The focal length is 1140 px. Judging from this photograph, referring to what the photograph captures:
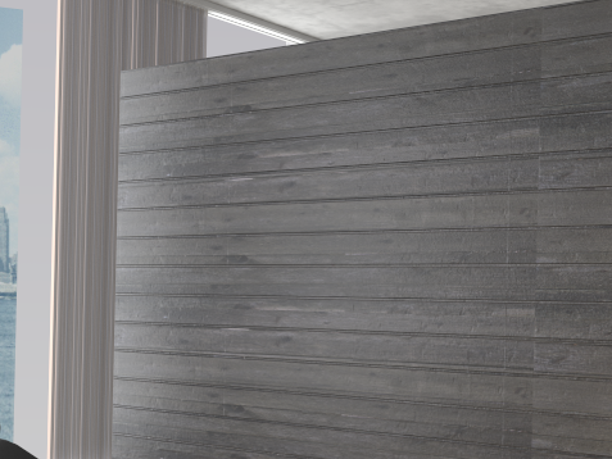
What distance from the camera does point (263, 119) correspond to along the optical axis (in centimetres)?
467

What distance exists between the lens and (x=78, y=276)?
5.52m

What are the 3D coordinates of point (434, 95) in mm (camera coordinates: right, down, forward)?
(461, -483, 4233)

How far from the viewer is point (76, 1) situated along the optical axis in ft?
18.2

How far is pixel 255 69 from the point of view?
4705mm

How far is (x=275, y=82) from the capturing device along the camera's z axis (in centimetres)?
464

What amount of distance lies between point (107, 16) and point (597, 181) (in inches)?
113

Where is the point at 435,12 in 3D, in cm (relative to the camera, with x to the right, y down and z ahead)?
(72, -121, 657)

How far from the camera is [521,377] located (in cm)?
396

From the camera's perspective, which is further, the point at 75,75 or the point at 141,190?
the point at 75,75

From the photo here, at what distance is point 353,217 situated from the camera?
4.39 meters

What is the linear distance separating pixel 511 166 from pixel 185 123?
4.98 ft

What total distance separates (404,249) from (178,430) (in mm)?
1324

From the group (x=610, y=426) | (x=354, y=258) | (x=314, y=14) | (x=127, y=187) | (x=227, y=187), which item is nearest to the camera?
(x=610, y=426)

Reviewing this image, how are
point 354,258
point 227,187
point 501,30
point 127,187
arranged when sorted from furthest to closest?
point 127,187 > point 227,187 > point 354,258 > point 501,30

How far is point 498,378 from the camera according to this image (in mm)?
4009

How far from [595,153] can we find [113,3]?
2.84 metres

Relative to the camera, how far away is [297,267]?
14.8 ft

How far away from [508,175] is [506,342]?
58 cm

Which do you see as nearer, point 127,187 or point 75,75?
point 127,187

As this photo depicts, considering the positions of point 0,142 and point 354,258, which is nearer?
point 354,258

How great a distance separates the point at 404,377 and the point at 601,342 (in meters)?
0.74

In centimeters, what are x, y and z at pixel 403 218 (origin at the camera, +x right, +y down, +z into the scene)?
(36, -4, 427)
